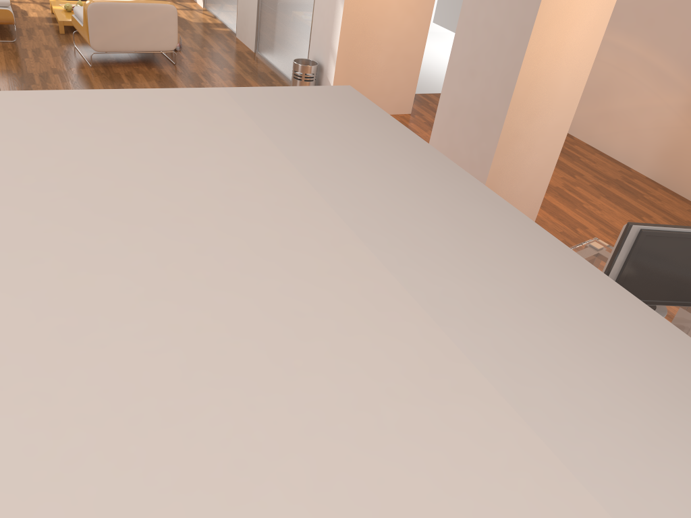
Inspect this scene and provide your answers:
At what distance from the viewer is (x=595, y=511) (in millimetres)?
176

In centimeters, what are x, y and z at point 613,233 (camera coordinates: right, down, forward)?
(215, -21, 479)

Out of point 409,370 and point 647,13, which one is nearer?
point 409,370

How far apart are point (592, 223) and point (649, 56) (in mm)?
2069

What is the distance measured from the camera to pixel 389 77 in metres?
6.09

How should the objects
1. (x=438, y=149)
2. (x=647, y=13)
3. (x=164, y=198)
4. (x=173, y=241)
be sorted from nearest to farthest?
1. (x=173, y=241)
2. (x=164, y=198)
3. (x=438, y=149)
4. (x=647, y=13)

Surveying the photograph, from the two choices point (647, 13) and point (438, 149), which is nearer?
point (438, 149)

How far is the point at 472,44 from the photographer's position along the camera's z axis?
4036 millimetres

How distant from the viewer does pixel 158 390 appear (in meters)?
0.19

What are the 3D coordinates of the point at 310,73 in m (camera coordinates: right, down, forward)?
(-0.34, -1.83, 5.88)

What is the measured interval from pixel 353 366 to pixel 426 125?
6.26m

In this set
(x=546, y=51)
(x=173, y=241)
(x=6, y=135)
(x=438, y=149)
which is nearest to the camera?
(x=173, y=241)

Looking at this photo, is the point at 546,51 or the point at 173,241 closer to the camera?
the point at 173,241

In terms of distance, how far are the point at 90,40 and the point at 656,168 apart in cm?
577

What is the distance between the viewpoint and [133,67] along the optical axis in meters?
6.42

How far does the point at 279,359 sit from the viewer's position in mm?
210

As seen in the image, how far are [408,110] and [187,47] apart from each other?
2.92 m

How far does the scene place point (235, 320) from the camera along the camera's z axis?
8.8 inches

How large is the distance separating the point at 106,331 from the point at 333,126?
236mm

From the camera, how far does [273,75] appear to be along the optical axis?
689cm

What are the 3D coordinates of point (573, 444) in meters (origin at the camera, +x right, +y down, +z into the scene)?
(0.08, 0.06, 0.20)

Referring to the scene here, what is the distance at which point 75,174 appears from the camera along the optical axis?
0.98 ft

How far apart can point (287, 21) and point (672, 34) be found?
385cm
